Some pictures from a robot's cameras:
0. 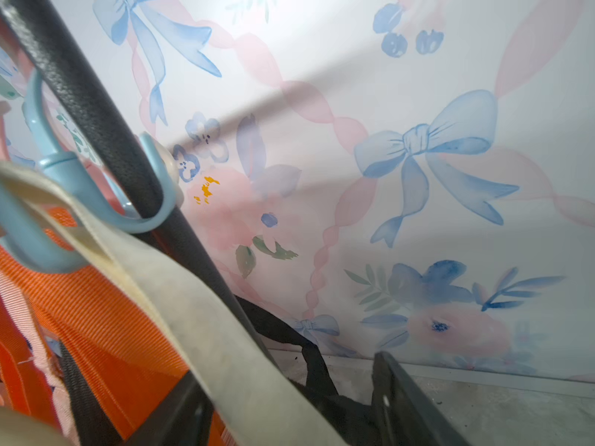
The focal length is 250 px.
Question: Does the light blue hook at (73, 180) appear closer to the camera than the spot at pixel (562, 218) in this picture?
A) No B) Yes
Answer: B)

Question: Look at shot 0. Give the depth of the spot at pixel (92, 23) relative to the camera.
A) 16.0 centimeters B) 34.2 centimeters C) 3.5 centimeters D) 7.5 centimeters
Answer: B)

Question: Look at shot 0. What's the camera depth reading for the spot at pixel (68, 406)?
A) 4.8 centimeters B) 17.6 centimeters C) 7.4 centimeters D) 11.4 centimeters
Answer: B)

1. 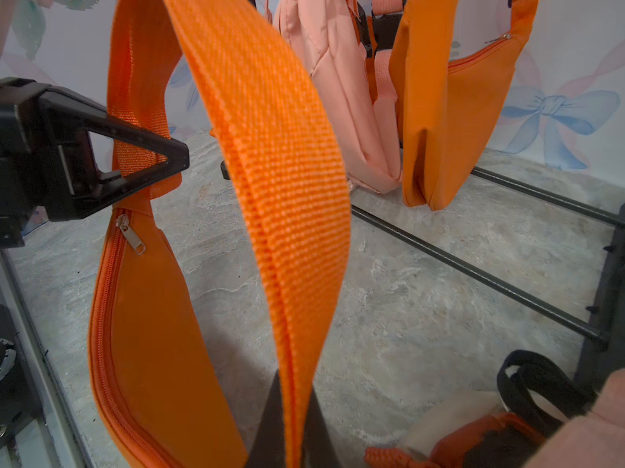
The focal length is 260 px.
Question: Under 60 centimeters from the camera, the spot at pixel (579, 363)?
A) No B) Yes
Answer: B)

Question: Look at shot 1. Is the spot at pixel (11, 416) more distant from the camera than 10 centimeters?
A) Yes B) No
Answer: A)

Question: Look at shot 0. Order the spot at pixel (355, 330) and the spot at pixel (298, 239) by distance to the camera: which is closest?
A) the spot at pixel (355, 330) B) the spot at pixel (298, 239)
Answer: B)

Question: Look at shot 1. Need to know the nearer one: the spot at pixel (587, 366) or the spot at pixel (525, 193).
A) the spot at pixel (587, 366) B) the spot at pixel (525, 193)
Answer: A)

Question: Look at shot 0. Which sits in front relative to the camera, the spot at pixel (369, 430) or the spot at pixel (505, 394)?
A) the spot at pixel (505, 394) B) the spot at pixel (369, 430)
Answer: B)

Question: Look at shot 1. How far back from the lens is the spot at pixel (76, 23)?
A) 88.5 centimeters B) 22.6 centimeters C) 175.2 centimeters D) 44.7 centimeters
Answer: D)

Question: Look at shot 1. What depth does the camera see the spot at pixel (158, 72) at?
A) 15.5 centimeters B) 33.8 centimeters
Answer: A)

